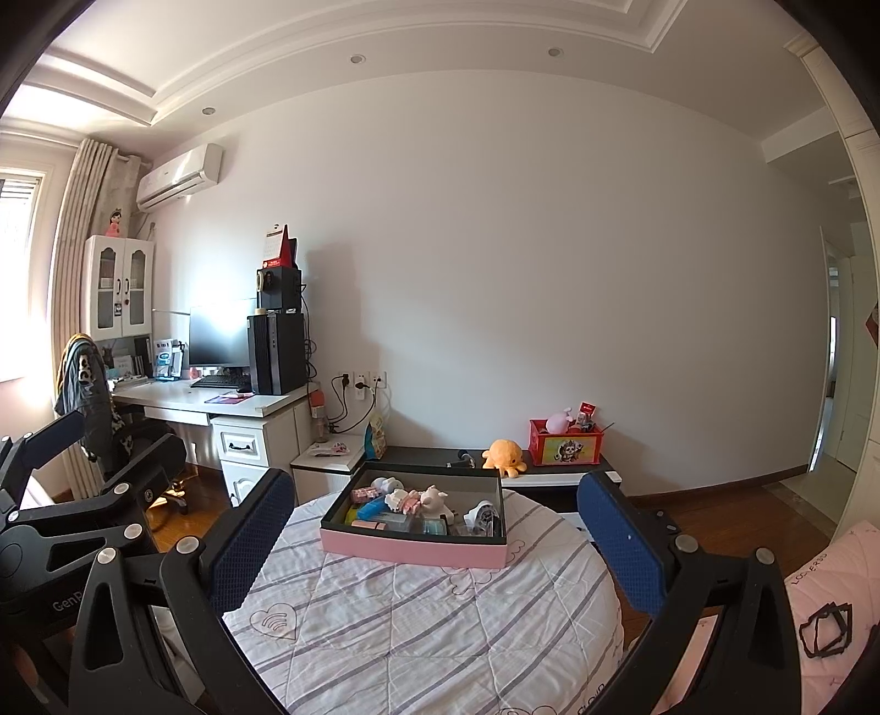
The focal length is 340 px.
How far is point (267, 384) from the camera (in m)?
1.433
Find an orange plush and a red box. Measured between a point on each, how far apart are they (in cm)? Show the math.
Orange plush: at (504, 454), depth ≈ 141.4 cm
Red box: at (567, 447), depth ≈ 146.2 cm
Offset in the image plane ≈ 31.5 cm
Depth offset = 146.2 − 141.4 = 4.8 cm
Distance = √(offset in the image plane² + depth offset²) = √(31.5² + 4.8²) = 31.9 cm
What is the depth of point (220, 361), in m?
1.634
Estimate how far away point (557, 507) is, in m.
1.321
